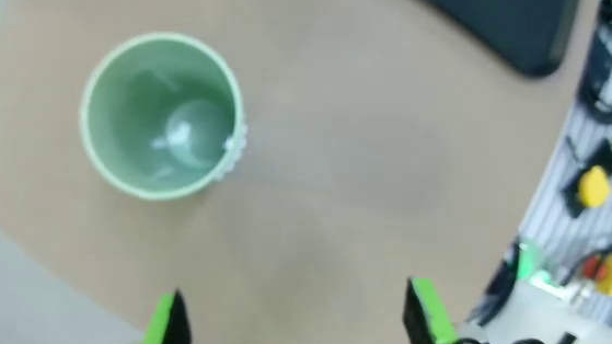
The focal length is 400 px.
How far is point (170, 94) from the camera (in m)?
0.314
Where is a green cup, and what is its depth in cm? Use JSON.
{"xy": [163, 127], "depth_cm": 35.3}
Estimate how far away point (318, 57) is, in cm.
36.1
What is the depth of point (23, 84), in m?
0.357
